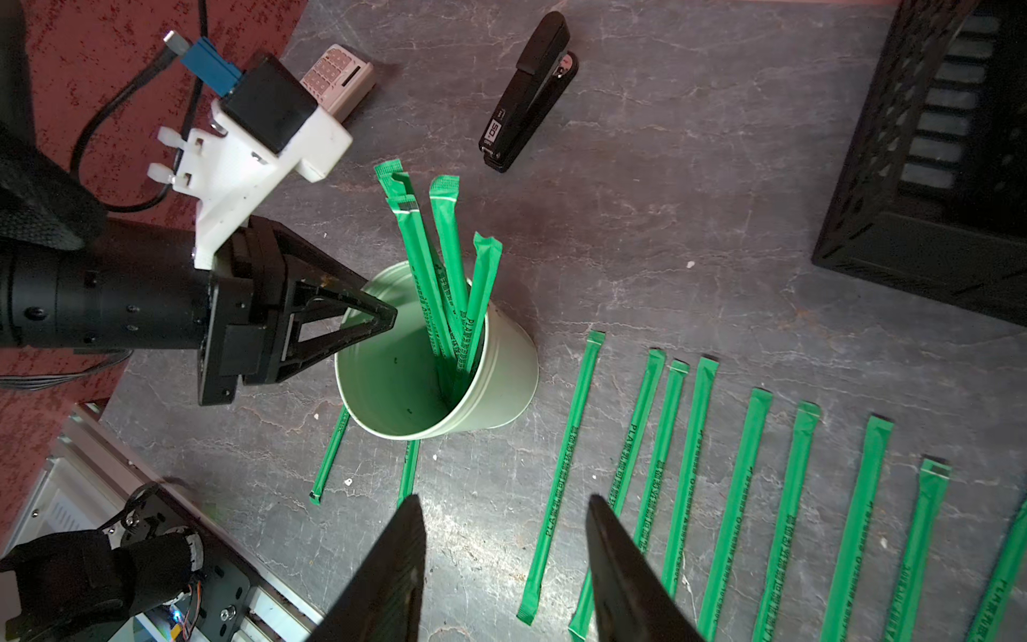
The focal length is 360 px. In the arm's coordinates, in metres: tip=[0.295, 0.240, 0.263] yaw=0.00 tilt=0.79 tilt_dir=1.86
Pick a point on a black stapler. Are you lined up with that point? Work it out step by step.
Black stapler: pixel (547, 65)
Where the gripper would land if lowered straight down: (586, 456)
Offset right in the picture ≈ -0.015 m
Offset up in the picture ≈ 0.362 m
Picture right, in the arm's axes = (cos(yaw), sin(yaw)) = (cos(0.00), sin(0.00)) = (1.000, 0.000)
Picture up, in the arm's axes = (-sin(yaw), cos(yaw)) = (0.000, 1.000)
Move = offset right × picture right + offset up × picture up = -0.015 × (1.000, 0.000) + 0.362 × (0.000, 1.000) = (-0.015, 0.362) m
Target = tip + move = (0.295, 0.240) + (-0.015, 0.362) = (0.280, 0.602) m
Distance to move = √((-0.015)² + 0.362²) = 0.362 m
Lined up (within 0.02 m)? 0.362 ≥ 0.02, so no
